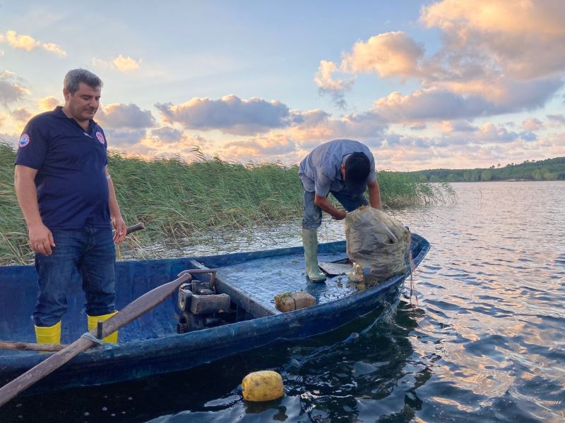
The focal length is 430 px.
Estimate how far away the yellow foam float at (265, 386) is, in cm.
317.0
